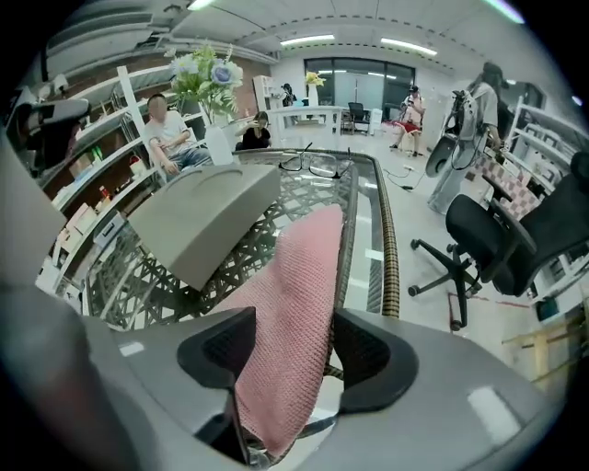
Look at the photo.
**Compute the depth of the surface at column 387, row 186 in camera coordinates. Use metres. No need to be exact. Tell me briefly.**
It's 1.44 m away.

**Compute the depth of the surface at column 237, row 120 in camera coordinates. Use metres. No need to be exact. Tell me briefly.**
It's 2.38 m away.

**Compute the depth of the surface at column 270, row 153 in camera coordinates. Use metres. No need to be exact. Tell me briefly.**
It's 0.39 m away.

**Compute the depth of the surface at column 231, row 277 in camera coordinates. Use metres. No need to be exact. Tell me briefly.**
It's 0.15 m away.

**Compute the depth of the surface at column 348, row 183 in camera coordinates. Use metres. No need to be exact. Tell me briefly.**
It's 0.25 m away.

